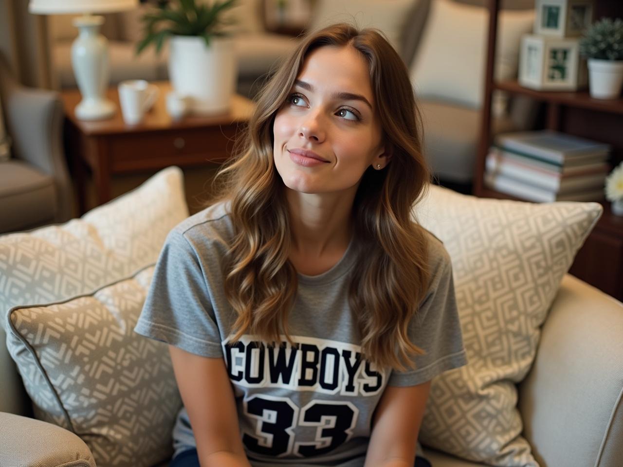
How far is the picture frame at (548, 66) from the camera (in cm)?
245.3
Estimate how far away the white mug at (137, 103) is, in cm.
268.6
